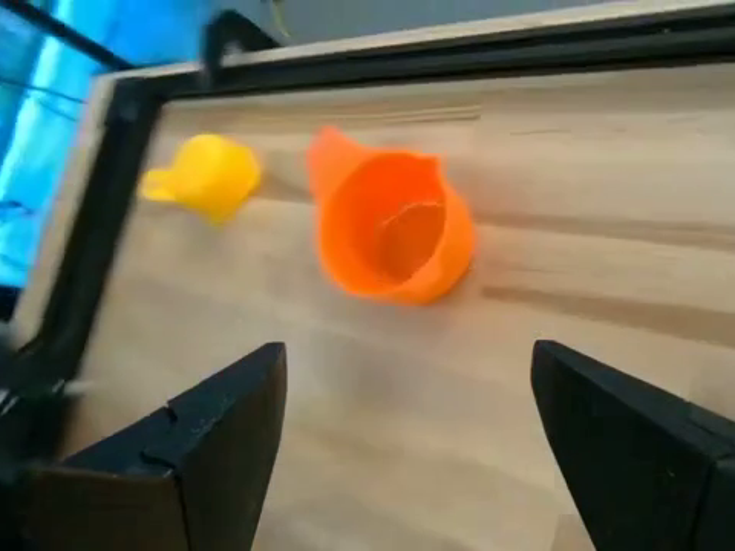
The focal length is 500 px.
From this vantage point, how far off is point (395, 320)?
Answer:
That's 0.318 m.
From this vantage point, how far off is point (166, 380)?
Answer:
That's 0.428 m.
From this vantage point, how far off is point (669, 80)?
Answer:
That's 0.260 m.
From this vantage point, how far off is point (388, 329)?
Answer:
That's 0.319 m.
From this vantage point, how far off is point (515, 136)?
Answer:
That's 0.301 m.
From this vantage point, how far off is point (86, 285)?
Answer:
That's 0.510 m.
